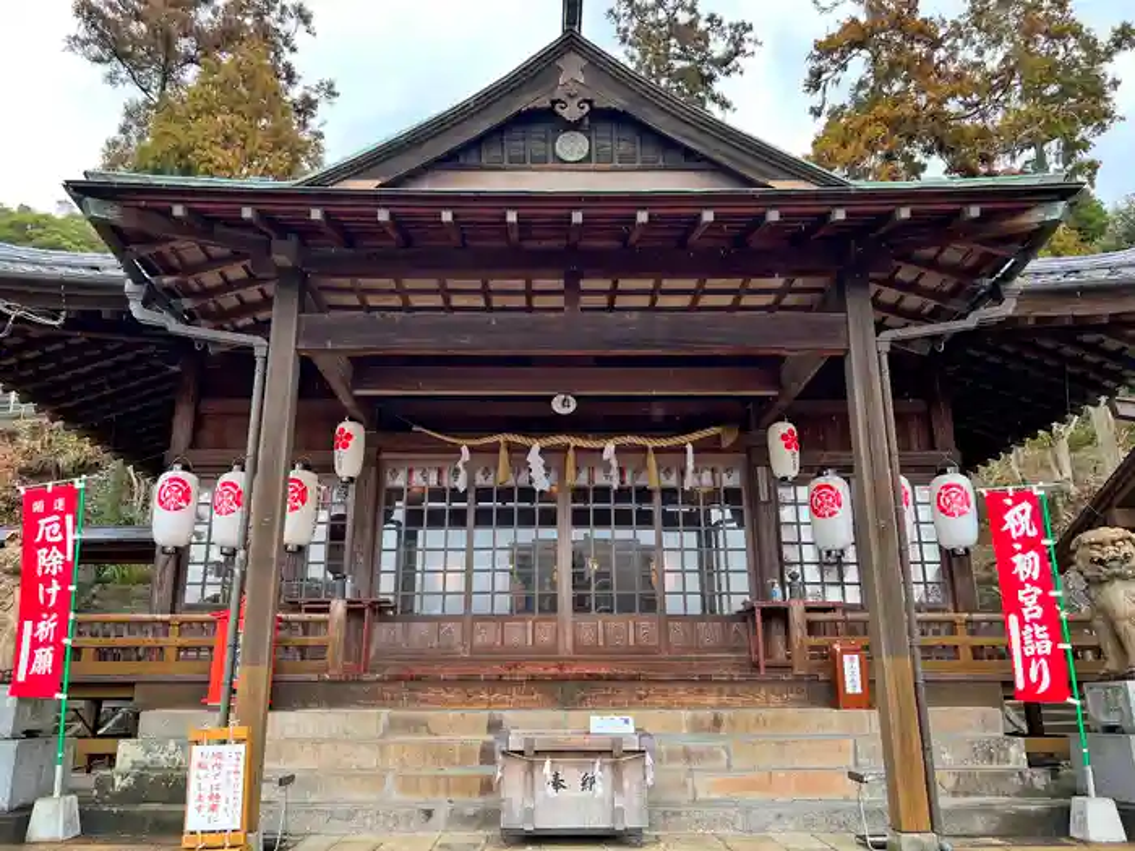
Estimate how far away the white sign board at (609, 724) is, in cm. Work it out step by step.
Opposite edges: (588, 724), (635, 724)
Physical size ≈ 37.9 cm
Size in pixels = 635 - 588 = 47 px
Focal length ≈ 810 px
Depth = focal length × physical size / size in pixels = 810 × 37.9 / 47 = 653.2 cm
